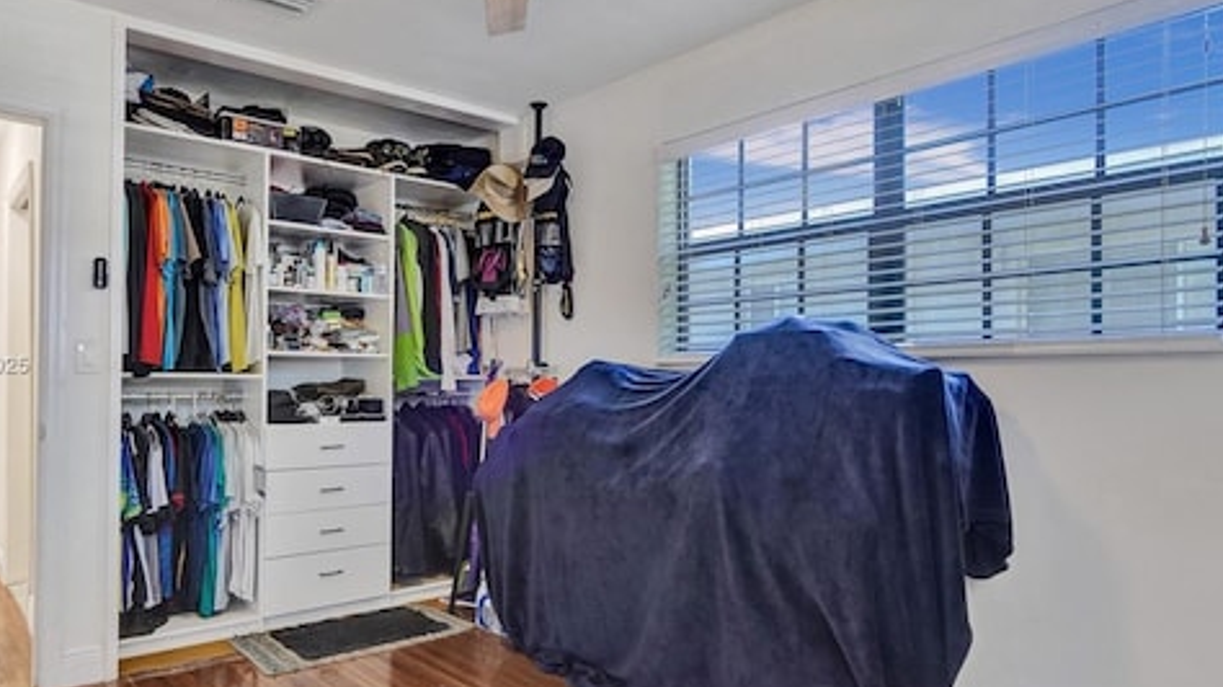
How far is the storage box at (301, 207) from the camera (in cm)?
377.8
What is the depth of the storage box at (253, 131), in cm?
353.7
